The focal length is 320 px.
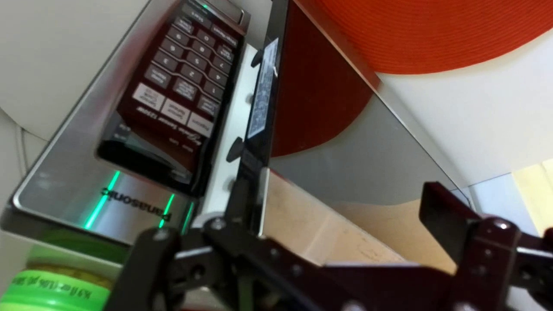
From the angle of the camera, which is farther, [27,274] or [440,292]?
[27,274]

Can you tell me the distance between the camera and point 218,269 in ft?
0.38

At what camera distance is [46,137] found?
23.85 inches

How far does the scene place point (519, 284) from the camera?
0.369 ft

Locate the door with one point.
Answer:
[337,168]

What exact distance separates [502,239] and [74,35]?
1.653ft

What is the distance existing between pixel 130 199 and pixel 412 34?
14.03 inches

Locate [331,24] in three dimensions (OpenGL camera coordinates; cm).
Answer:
(6.1, 14.7, -35.9)

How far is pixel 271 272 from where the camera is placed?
84 mm

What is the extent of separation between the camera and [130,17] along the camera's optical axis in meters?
0.40

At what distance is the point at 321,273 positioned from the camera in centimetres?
8.2

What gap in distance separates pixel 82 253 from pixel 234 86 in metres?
0.17

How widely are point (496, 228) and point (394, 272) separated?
4.8cm

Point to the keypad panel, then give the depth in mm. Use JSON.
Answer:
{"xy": [181, 86], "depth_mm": 240}

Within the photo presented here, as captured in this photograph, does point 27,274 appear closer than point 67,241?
No

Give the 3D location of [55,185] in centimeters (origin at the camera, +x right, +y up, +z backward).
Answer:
(-11.3, -1.5, -16.3)

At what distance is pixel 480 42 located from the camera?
38.1 centimetres

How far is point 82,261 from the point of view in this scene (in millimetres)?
201

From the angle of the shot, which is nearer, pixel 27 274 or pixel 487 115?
pixel 27 274
